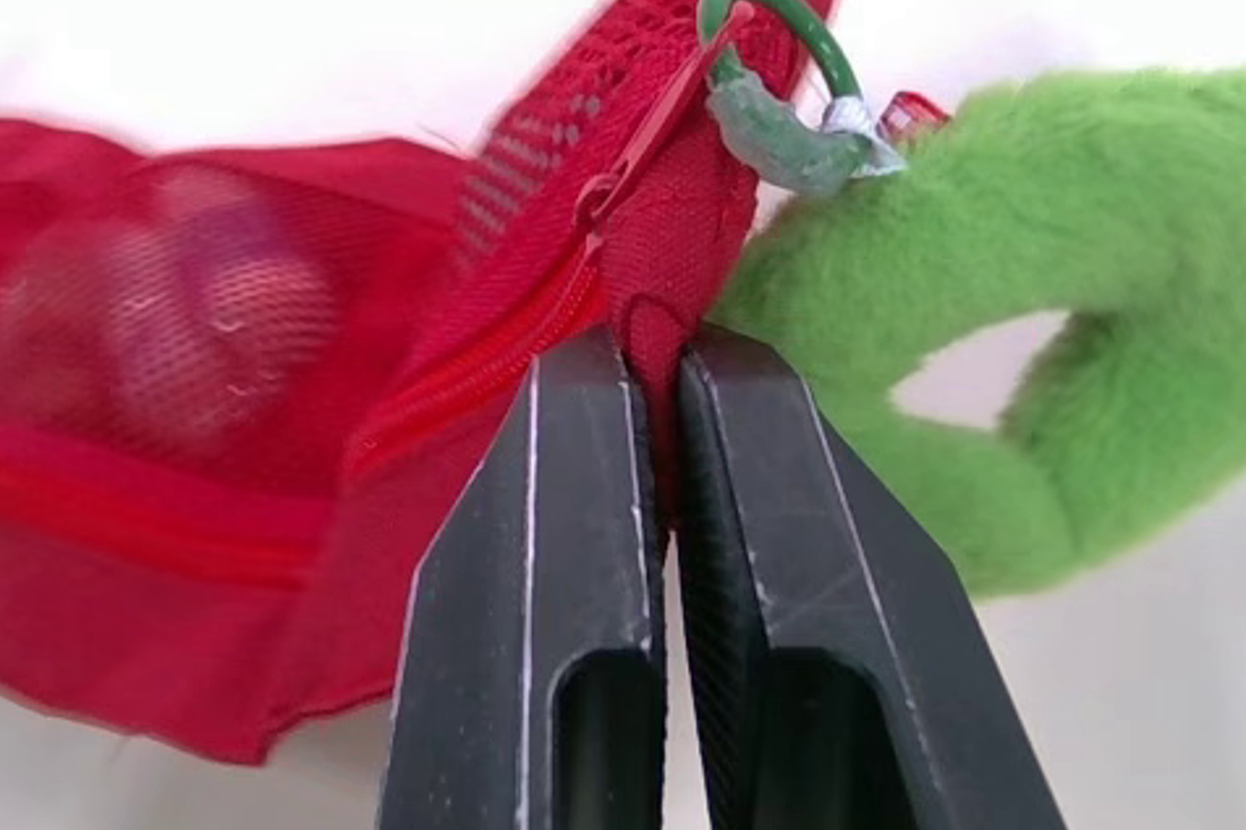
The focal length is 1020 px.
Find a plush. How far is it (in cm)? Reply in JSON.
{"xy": [1184, 210], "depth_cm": 10.0}
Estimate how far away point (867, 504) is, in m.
0.068
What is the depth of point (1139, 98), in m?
0.104
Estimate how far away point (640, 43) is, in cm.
12.6
